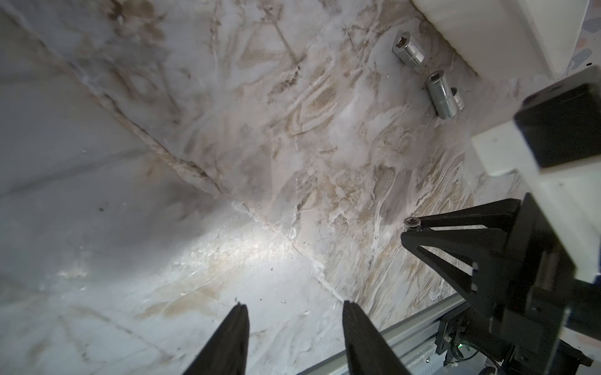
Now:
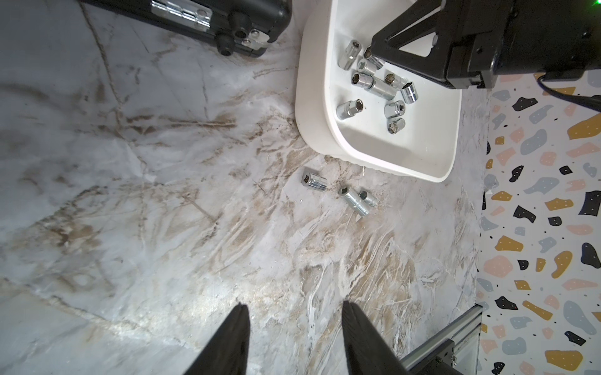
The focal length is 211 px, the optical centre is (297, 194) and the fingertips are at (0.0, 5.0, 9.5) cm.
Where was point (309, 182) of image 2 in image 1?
[405, 46]
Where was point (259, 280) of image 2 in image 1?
[335, 163]
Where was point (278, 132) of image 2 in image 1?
out of view
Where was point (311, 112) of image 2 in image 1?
out of view
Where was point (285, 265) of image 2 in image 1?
[362, 154]
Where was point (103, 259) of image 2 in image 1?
[167, 64]
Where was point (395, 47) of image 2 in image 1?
out of view
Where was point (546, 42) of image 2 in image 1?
out of view
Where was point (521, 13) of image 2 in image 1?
out of view
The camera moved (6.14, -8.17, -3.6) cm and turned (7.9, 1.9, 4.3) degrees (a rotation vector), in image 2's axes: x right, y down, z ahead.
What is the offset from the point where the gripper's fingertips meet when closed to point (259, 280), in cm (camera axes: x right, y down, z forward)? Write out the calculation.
Match in image 1: (335, 163)
Lens distortion: small, but non-square pixels can throw off triangulation
Estimated depth ≈ 21.0 cm
Right of the camera ≈ -3.7 cm
Down from the camera ≈ 7.9 cm
From the fingertips = (right, down, depth) - fingertips = (-3.7, 7.9, 21.0) - (0.0, 5.0, 9.5) = (-3.7, 2.9, 11.5) cm
If I closed now, would that point be between the fingertips? no
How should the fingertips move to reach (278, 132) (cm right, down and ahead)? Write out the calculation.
Match in image 1: out of view, so can't triangulate
Estimated depth ≈ 21.3 cm
Right of the camera ≈ -1.9 cm
Down from the camera ≈ -5.9 cm
From the fingertips = (right, down, depth) - fingertips = (-1.9, -5.9, 21.3) - (0.0, 5.0, 9.5) = (-1.9, -10.9, 11.8) cm
If I closed now, would that point be between the fingertips? no
